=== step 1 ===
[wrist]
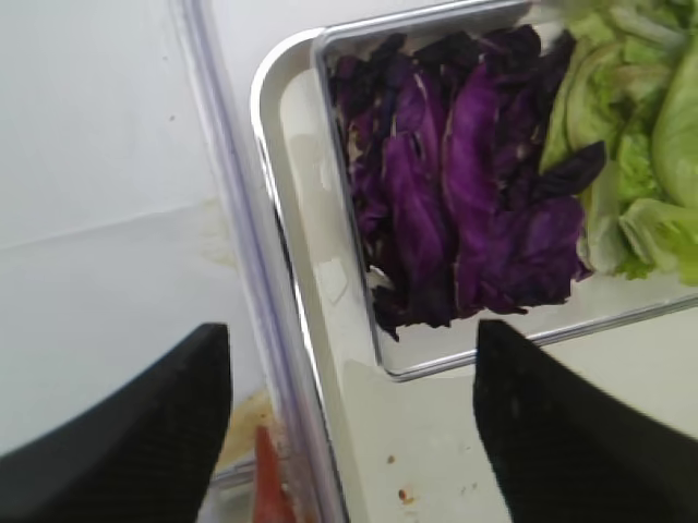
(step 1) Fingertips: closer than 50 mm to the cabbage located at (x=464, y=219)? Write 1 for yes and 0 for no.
0
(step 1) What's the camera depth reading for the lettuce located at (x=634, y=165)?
238 mm
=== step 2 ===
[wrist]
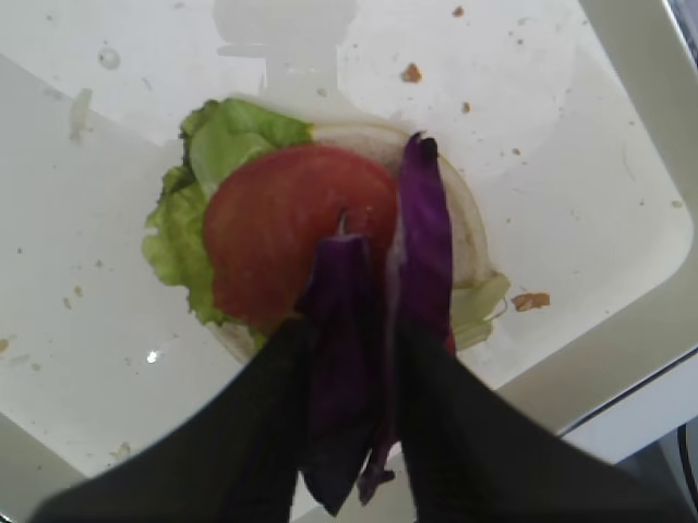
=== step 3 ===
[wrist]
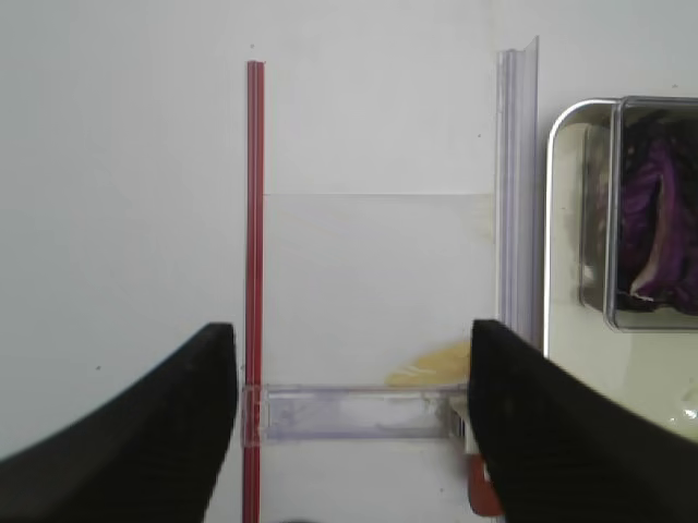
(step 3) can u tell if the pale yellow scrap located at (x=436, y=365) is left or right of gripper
right
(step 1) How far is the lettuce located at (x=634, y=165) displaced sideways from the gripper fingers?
126 mm right
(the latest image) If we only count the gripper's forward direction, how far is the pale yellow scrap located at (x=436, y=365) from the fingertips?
195 mm
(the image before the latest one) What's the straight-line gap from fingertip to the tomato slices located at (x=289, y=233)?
36 mm
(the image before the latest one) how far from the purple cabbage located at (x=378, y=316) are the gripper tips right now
14 mm
